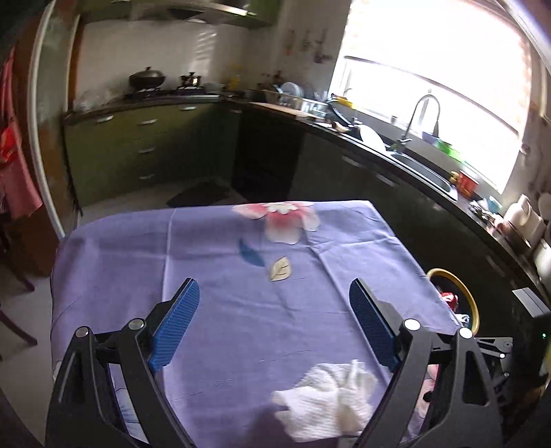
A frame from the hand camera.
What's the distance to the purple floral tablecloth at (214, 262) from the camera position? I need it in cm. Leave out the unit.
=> 29.1
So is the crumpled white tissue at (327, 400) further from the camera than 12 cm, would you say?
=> yes
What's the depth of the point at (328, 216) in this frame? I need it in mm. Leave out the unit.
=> 418
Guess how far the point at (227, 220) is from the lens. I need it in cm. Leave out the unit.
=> 34.0
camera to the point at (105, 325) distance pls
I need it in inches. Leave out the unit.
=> 6.7
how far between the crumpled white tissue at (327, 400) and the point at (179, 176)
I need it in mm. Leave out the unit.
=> 1787
